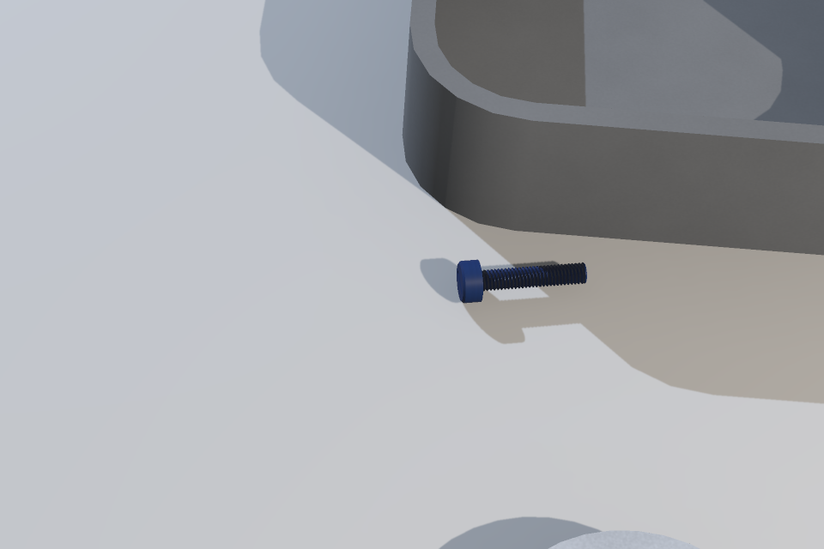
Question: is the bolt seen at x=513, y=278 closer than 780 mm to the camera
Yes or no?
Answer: Yes

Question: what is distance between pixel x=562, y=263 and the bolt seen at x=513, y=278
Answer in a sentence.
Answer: The segment joining pixel x=562, y=263 and the bolt seen at x=513, y=278 has a length of 21 mm.

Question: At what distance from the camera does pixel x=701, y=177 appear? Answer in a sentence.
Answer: The distance from the camera to pixel x=701, y=177 is 400 mm.

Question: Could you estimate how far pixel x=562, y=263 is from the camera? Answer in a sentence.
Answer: Seen from the camera, pixel x=562, y=263 lies at a depth of 415 mm.

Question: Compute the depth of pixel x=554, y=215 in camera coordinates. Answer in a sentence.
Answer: The z-distance from the camera to pixel x=554, y=215 is 415 mm.

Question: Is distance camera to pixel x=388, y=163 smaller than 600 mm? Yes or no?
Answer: Yes

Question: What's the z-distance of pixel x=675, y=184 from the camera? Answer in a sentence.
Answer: From the look of it, pixel x=675, y=184 is 403 mm from the camera.

